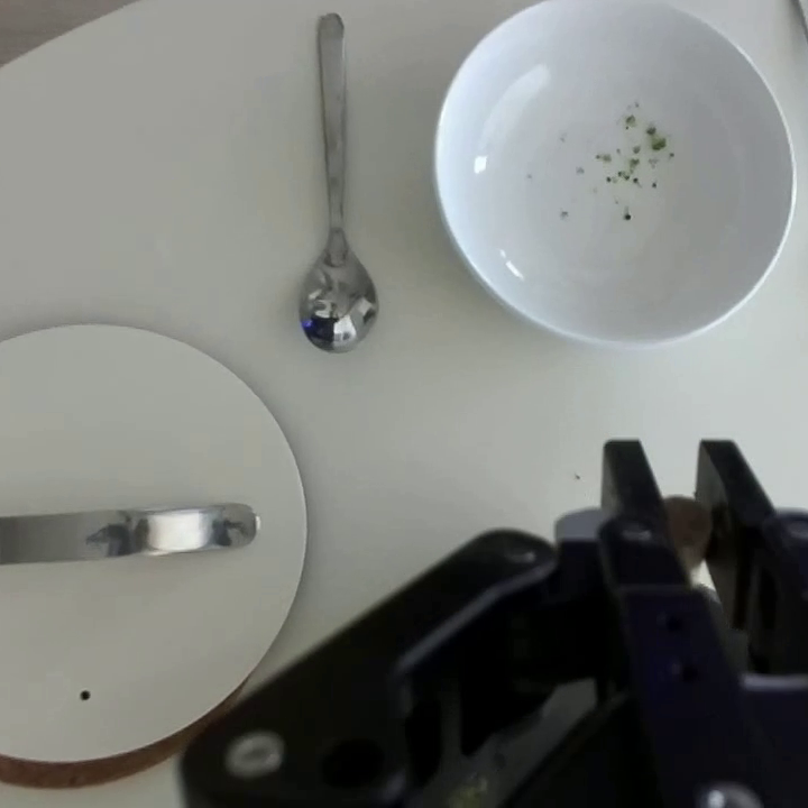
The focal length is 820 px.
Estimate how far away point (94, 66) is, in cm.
42.3
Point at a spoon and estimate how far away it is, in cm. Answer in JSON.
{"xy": [340, 295], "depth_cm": 40.8}
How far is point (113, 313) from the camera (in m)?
0.41
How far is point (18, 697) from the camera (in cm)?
38.1
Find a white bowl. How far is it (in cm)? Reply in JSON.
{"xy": [615, 220], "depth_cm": 44.4}
